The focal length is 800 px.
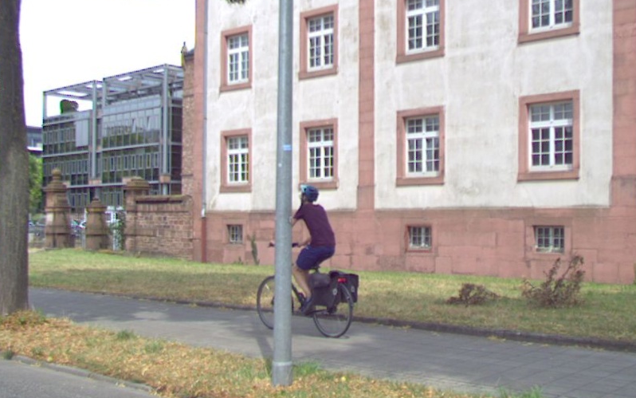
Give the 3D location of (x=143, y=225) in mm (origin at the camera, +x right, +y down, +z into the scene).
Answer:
(-6454, 951, 29634)

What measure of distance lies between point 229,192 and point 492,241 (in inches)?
396

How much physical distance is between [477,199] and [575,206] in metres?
2.66

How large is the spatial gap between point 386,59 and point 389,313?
1237 cm

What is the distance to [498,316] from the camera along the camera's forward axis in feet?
33.8

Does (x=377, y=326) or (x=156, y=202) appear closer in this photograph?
(x=377, y=326)

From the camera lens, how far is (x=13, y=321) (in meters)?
10.7

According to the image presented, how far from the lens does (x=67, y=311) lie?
12681mm

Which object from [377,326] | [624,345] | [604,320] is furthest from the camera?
[377,326]

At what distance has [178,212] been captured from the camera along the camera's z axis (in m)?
28.1

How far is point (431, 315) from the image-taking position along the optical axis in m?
10.5

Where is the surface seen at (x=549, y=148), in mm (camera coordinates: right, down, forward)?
(6789, -1419, 23111)

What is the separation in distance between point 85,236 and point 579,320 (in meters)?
25.7

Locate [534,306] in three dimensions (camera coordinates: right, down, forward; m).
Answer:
(3.18, 1.53, 11.51)

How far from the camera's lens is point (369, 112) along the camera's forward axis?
22.5 metres

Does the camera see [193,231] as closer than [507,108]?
No

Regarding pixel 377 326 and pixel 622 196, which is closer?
pixel 377 326

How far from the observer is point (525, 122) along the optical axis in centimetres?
1928

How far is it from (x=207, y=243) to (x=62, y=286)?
34.7 ft

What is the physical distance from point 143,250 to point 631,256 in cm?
1813

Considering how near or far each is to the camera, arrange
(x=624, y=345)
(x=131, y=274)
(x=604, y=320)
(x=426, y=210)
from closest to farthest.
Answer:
(x=624, y=345)
(x=604, y=320)
(x=131, y=274)
(x=426, y=210)

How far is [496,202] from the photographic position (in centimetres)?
1971

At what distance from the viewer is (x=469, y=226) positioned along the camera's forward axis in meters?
20.2
